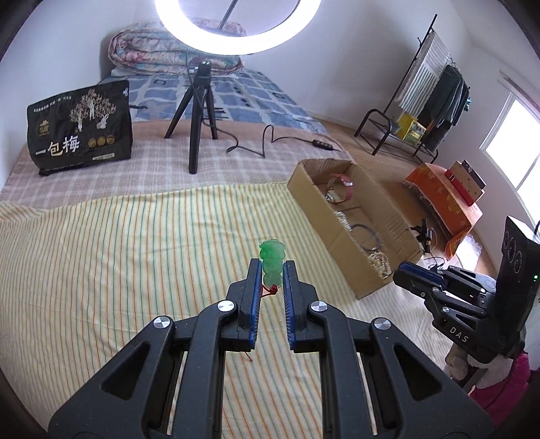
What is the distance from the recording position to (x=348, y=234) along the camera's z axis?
278 mm

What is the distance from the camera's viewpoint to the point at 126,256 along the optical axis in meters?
0.212

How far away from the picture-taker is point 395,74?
155.8 centimetres

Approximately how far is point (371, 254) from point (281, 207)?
184 mm

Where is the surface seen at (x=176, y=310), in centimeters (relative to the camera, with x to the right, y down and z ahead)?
(-10.6, 10.9, 19.7)

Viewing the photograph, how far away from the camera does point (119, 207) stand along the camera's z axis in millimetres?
248

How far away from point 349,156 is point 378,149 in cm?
136.6

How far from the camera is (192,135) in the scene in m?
0.335

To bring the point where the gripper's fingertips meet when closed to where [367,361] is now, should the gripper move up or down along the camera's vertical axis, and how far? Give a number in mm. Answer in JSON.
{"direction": "down", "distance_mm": 19}

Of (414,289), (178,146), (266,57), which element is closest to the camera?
(414,289)

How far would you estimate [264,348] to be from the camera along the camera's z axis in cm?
20.1

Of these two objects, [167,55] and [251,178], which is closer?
[251,178]

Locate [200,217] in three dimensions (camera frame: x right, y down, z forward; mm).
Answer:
(-102, 6, 289)

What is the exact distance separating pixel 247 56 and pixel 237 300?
1.655m

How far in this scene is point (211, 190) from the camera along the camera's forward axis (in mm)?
325

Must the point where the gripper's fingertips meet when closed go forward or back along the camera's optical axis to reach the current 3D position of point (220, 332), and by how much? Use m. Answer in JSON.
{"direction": "back", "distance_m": 0.068}

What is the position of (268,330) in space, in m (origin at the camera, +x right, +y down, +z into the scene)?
(-0.003, 0.138, 0.217)

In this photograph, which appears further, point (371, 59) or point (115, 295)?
point (371, 59)

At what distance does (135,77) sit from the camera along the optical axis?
65.8 cm

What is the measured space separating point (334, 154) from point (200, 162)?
392 millimetres

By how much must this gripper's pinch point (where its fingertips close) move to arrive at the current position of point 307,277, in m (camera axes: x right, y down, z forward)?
(0.051, 0.055, 0.150)

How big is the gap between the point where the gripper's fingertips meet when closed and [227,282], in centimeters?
13.3

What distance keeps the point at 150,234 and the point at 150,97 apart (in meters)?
0.570

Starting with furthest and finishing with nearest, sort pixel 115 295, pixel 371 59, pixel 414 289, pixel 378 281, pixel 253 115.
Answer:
pixel 371 59 → pixel 253 115 → pixel 378 281 → pixel 115 295 → pixel 414 289

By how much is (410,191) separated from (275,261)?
183.2 cm

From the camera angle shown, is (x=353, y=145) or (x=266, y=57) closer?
(x=266, y=57)

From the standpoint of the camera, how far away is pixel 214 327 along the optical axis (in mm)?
62
